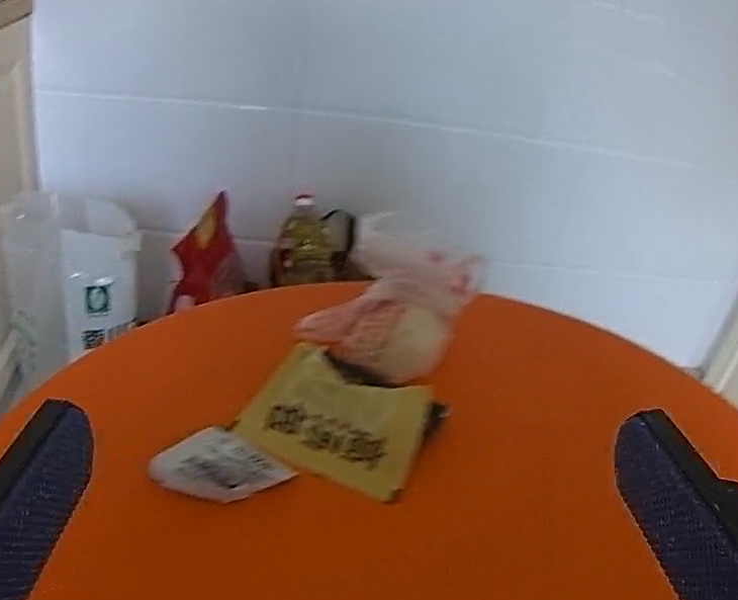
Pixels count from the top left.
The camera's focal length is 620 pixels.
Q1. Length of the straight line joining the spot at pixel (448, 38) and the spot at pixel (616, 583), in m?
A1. Straight line: 1.004 m.

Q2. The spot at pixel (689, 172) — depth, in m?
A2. I'd estimate 1.209 m.

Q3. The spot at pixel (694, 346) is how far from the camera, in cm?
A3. 149.1 cm, roughly.

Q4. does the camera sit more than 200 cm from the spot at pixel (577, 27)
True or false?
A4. false

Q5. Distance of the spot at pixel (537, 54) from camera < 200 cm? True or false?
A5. true

